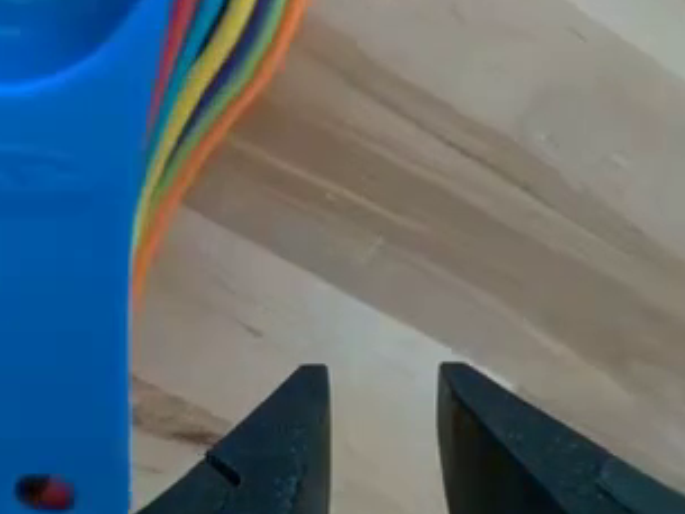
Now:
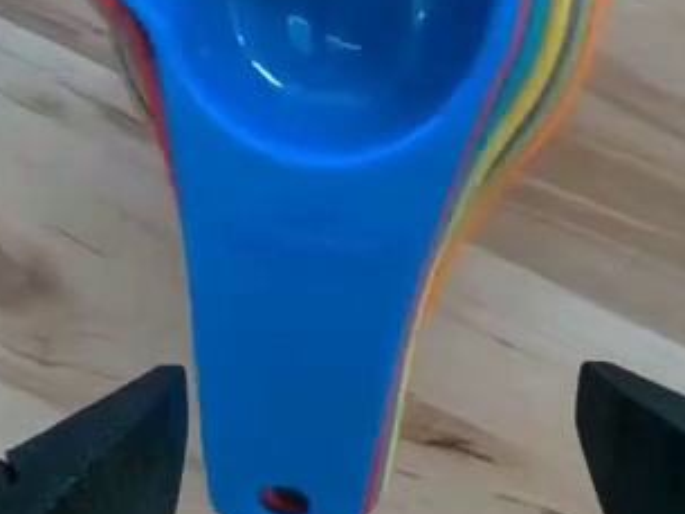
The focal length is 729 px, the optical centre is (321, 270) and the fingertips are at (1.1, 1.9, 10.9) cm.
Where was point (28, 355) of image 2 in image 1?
out of view
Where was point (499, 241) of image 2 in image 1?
[247, 223]
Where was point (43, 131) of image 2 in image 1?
out of view
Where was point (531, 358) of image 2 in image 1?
[281, 348]
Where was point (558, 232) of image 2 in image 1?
[308, 218]
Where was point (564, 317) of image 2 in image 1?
[319, 308]
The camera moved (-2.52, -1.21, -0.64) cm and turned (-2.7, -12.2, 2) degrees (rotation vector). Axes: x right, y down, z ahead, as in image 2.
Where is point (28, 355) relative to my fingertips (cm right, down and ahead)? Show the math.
Match in image 1: out of view, so can't triangulate
Depth ≈ 20.8 cm
Right of the camera = (x - centre x) × depth / focal length = (28 - 321) × 20.8 / 729 = -8.4 cm
Down from the camera = (y - centre y) × depth / focal length = (355 - 270) × 20.8 / 729 = 2.4 cm
From the fingertips = (right, down, depth) - fingertips = (-8.4, 2.4, 20.8) - (1.1, 1.9, 10.9) = (-9.5, 0.5, 9.9) cm
Between the fingers? no
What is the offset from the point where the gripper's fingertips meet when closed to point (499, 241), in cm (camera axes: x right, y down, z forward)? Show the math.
Match in image 1: (247, 223)
Lens distortion: small
Corrected for the turn = (247, 223) rotated by (2.7, 12.2, -2) degrees = (401, 188)
Parallax in x = 401 - 499 = -98 px
Pixels from centre = 401 - 321 = 80 px
Depth = (focal length × move right - pixels from centre × move ahead) / parallax = (729 × (-2.52) - 80 × (-0.64)) / (-98) = (-1837.08 - (-51.2)) / (-98) = -1785.88 / (-98) = 18.2 cm
Right of the camera = (x - centre x) × depth / focal length = (499 - 321) × 18.2 / 729 = 4.4 cm
Down from the camera = (y - centre y) × depth / focal length = (241 - 270) × 18.2 / 729 = -0.7 cm
From the fingertips = (right, down, depth) - fingertips = (4.4, -0.7, 18.2) - (1.1, 1.9, 10.9) = (3.3, -2.6, 7.3) cm
Between the fingers? no
